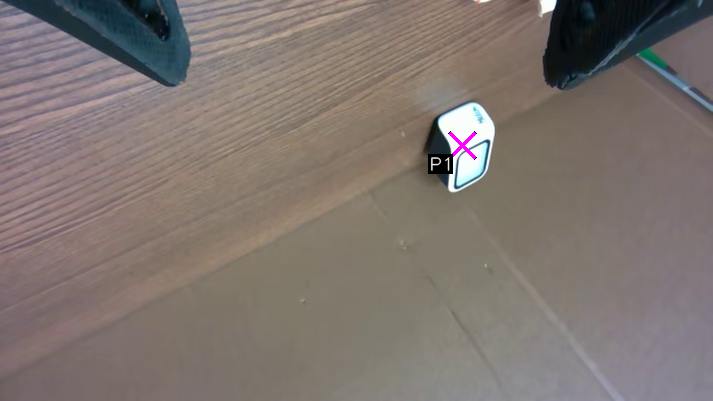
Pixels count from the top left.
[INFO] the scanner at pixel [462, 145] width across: 119 mm
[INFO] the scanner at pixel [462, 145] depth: 559 mm
